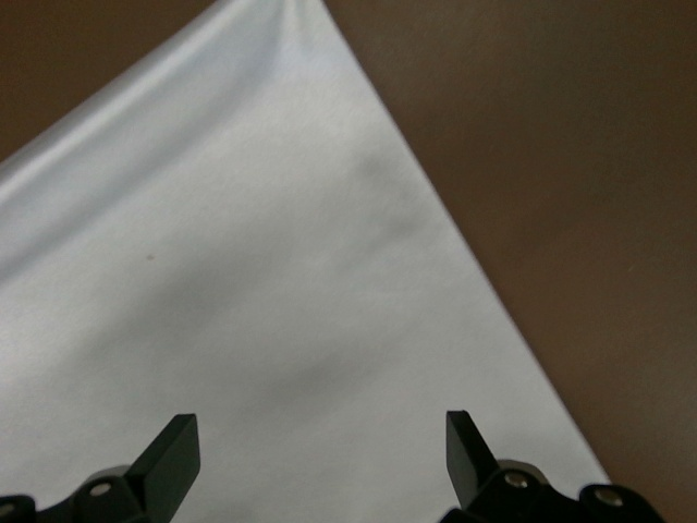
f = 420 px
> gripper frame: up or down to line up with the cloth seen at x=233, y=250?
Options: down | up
up
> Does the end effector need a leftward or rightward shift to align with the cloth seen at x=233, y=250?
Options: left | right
left
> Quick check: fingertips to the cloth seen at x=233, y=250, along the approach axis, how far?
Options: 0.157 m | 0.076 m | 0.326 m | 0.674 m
0.076 m
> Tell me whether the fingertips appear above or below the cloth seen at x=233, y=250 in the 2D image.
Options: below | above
below
